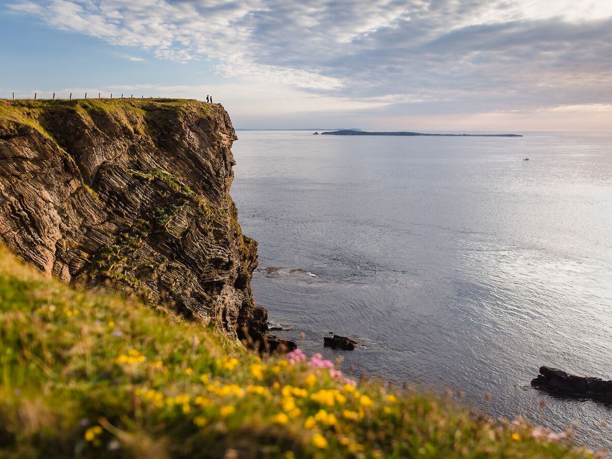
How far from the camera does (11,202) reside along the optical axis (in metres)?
23.2

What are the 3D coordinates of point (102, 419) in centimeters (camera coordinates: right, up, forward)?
(-248, -232, 533)

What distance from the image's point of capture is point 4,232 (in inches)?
892

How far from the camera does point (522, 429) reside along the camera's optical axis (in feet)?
23.7

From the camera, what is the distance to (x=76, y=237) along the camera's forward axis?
2668 centimetres

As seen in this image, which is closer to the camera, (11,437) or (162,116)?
(11,437)

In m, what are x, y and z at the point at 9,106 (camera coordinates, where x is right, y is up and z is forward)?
(-18.23, 7.59, 27.08)

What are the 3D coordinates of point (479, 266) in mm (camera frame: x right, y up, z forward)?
(26854, -5671, 65985)

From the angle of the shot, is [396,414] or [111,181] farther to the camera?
[111,181]

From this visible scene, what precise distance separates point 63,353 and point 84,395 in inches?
45.7

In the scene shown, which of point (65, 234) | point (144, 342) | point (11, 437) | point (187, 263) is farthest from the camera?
point (187, 263)

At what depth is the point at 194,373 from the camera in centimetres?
714

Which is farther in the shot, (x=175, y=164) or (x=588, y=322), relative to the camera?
(x=588, y=322)

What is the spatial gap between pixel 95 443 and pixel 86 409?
25.9 inches

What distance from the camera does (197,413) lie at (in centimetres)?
562

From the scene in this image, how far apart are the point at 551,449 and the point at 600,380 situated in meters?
40.3

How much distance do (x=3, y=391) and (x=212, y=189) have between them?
1307 inches

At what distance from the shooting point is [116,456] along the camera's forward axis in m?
5.14

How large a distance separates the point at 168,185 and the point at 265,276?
1257 inches

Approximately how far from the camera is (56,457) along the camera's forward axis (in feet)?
16.8

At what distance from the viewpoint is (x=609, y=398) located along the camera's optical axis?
123ft

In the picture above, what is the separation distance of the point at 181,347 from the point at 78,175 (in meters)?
24.0

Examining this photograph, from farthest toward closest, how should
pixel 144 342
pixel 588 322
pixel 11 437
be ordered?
1. pixel 588 322
2. pixel 144 342
3. pixel 11 437
